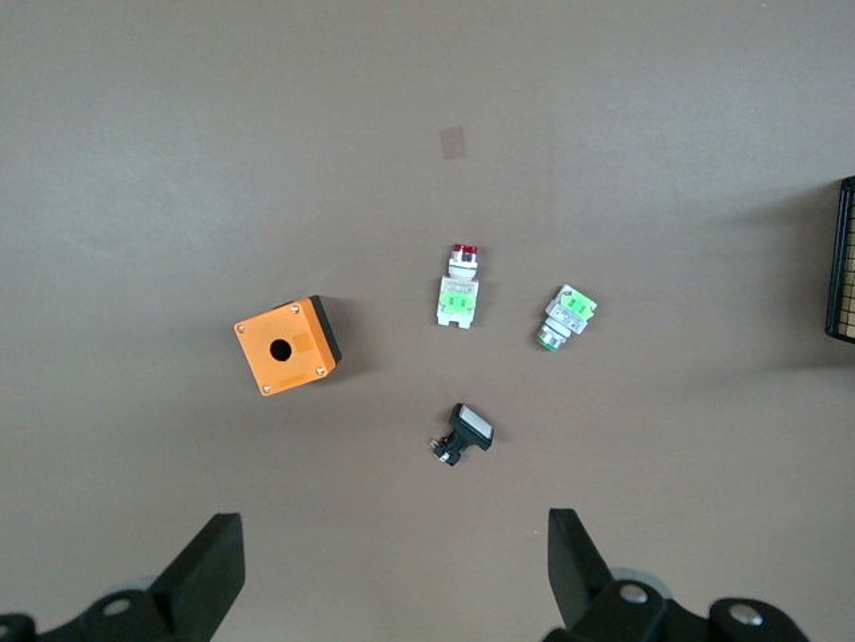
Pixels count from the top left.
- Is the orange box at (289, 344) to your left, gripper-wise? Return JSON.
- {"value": true}
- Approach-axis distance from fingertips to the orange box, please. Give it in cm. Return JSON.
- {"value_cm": 34.7}
